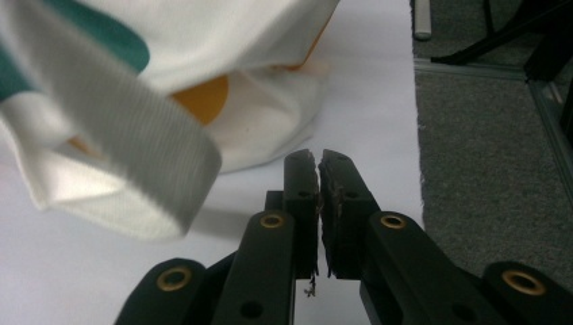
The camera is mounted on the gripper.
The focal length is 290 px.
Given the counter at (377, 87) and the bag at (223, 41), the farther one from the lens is the counter.
